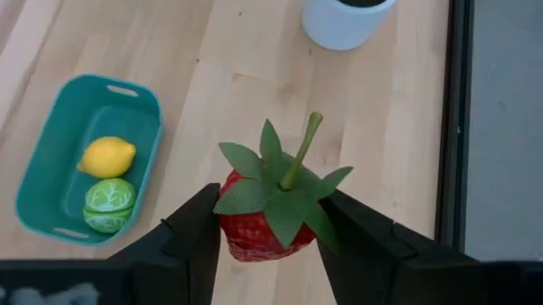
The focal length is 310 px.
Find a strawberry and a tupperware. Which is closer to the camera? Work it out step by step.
Strawberry: pixel (266, 227), depth ≈ 8.5 cm
Tupperware: pixel (47, 174), depth ≈ 30.6 cm
Compare the depths: 8.5 < 30.6
Closer to the camera: strawberry
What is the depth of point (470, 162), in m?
0.341
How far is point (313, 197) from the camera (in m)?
0.086
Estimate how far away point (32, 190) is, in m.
0.290
